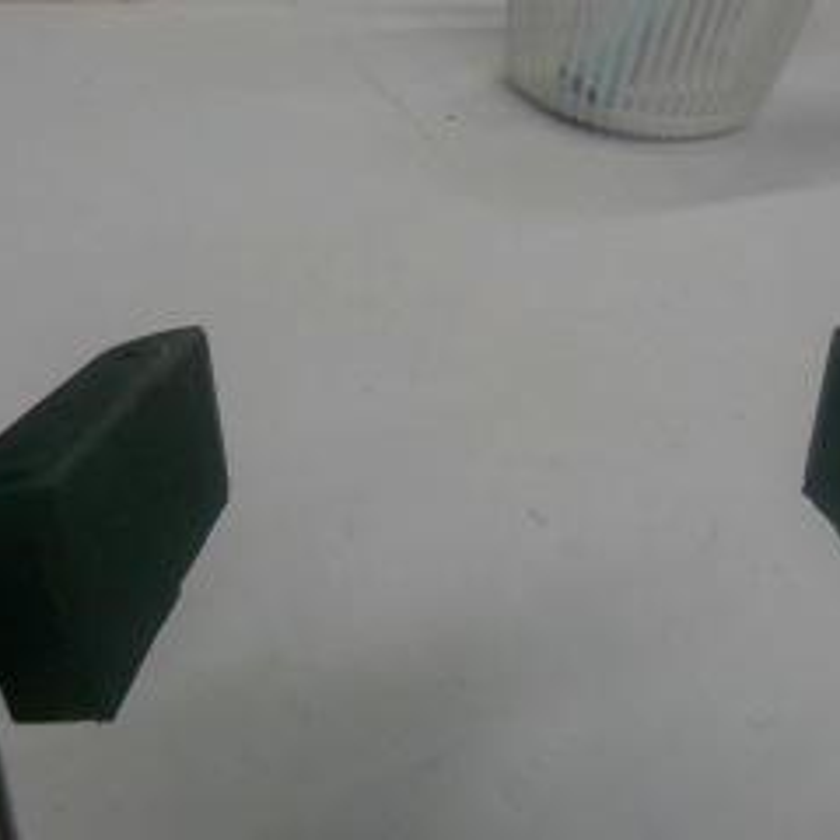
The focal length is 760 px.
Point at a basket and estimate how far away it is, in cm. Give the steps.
Location: (656, 68)
Opposite edges: (505, 70), (778, 70)
Apparent span = 778 - 505 = 273 px
Actual span: about 11.7 cm
Distance = focal length * actual span / apparent span = 760 * 11.7 / 273 = 32.6 cm
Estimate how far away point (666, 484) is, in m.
0.19
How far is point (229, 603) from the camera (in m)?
0.15
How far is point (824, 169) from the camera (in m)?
0.33
